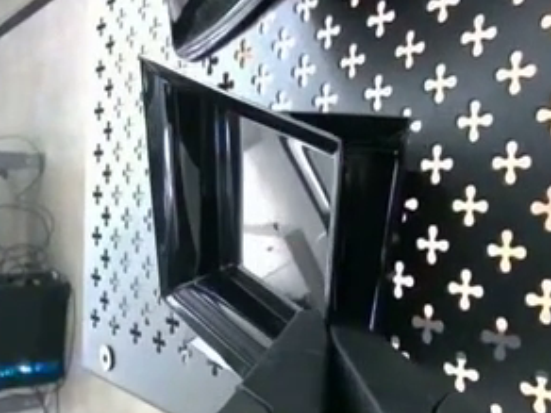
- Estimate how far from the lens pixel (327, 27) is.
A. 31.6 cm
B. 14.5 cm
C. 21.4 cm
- B.
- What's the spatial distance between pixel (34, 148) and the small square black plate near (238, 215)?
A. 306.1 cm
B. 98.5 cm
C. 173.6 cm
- A.
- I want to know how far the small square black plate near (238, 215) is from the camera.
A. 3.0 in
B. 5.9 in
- B.
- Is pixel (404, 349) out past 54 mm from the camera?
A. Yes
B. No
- A.
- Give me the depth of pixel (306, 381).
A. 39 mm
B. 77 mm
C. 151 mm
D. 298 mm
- B.
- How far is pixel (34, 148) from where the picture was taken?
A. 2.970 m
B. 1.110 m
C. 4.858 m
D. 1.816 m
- A.
